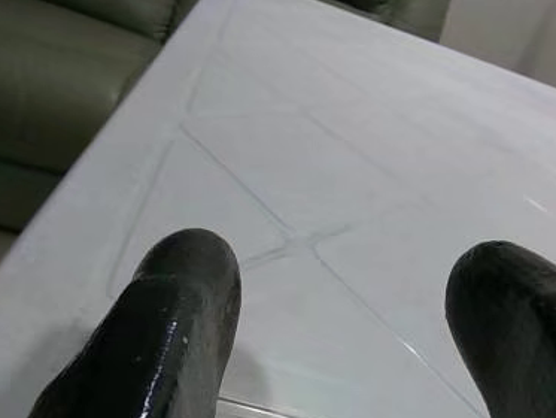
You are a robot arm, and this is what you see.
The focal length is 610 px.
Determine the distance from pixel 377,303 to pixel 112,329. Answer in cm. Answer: I'd say 18.3 centimeters.
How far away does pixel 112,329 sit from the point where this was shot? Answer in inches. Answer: Its depth is about 2.8 inches.
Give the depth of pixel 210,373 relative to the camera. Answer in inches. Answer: 3.3 inches.
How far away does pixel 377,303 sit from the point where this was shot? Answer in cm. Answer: That's 24.2 centimeters.
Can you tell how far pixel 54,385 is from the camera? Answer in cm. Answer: 6.7 centimeters or so.
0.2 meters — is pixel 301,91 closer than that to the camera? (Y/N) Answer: N.
